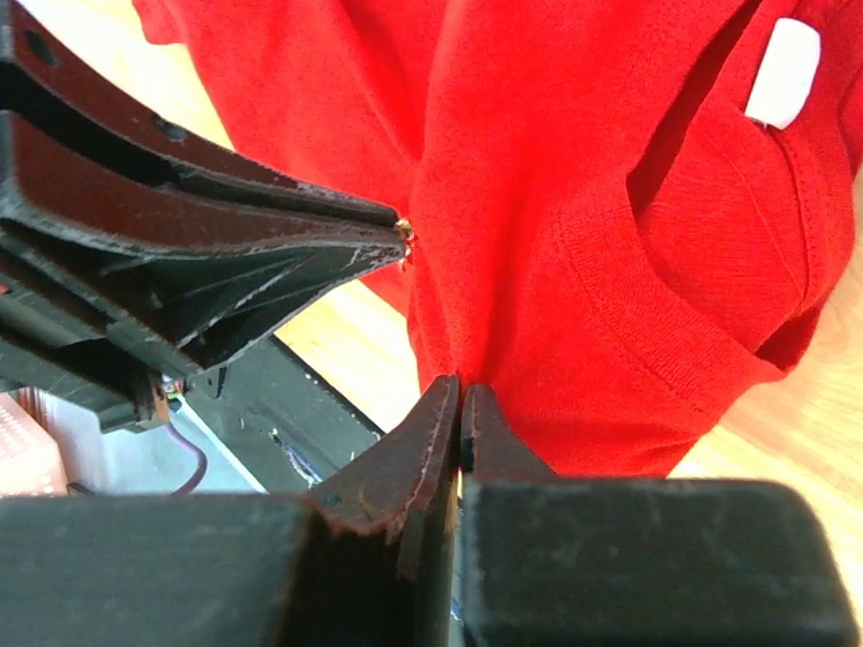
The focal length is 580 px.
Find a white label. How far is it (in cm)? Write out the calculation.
Pixel: (784, 70)
Endpoints: (760, 66), (812, 83)
Size in the image = √((812 - 760)² + (83 - 66)²) = 55 px
True size ≈ 1.4 cm
Distance from the camera = focal length · true size / size in the image = 580 · 1.4 / 55 = 14.8 cm
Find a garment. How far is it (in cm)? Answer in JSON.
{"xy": [568, 202], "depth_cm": 15.5}
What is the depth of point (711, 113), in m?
0.152
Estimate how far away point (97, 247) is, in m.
0.118
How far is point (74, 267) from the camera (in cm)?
12.2
